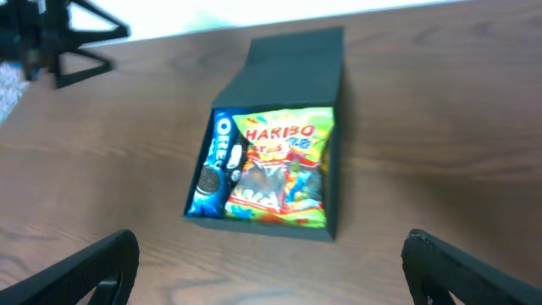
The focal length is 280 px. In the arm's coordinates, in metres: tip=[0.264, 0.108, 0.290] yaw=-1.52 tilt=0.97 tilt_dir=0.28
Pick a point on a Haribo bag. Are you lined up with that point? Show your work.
Haribo bag: pixel (275, 196)
Going straight down, the gripper lands at: (341, 288)
Gap right in the image ~ -0.062 m
Gap up in the image ~ 0.100 m
Image right, in the arm's axes = (cos(yaw), sin(yaw)) = (cos(-1.52), sin(-1.52)) = (0.051, -0.999)
Image up, in the arm's axes = (-sin(yaw), cos(yaw)) = (0.999, 0.051)
Move = gap right * image right + gap up * image up = -0.062 * (0.051, -0.999) + 0.100 * (0.999, 0.051) = (0.097, 0.067) m
Goal = tip + move = (0.264, 0.108) + (0.097, 0.067) = (0.361, 0.175) m
Length of the move = sqrt(0.097**2 + 0.067**2) = 0.118 m
Lined up (within 0.02 m)? 0.118 >= 0.02, so no
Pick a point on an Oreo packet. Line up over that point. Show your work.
Oreo packet: pixel (212, 193)
Going straight down, the gripper lands at: (341, 288)
Gap right in the image ~ -0.150 m
Gap up in the image ~ 0.111 m
Image right, in the arm's axes = (cos(yaw), sin(yaw)) = (cos(-1.52), sin(-1.52)) = (0.051, -0.999)
Image up, in the arm's axes = (-sin(yaw), cos(yaw)) = (0.999, 0.051)
Move = gap right * image right + gap up * image up = -0.150 * (0.051, -0.999) + 0.111 * (0.999, 0.051) = (0.103, 0.156) m
Goal = tip + move = (0.264, 0.108) + (0.103, 0.156) = (0.367, 0.264) m
Length of the move = sqrt(0.103**2 + 0.156**2) = 0.187 m
Lined up before the move (within 0.02 m)? 0.187 >= 0.02, so no
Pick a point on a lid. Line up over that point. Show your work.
Lid: pixel (289, 77)
Going straight down, the gripper lands at: (341, 288)
Gap right in the image ~ -0.047 m
Gap up in the image ~ 0.321 m
Image right, in the arm's axes = (cos(yaw), sin(yaw)) = (cos(-1.52), sin(-1.52)) = (0.051, -0.999)
Image up, in the arm's axes = (-sin(yaw), cos(yaw)) = (0.999, 0.051)
Move = gap right * image right + gap up * image up = -0.047 * (0.051, -0.999) + 0.321 * (0.999, 0.051) = (0.318, 0.063) m
Goal = tip + move = (0.264, 0.108) + (0.318, 0.063) = (0.582, 0.171) m
Length of the move = sqrt(0.318**2 + 0.063**2) = 0.324 m
Lined up before the move (within 0.02 m)? 0.324 >= 0.02, so no
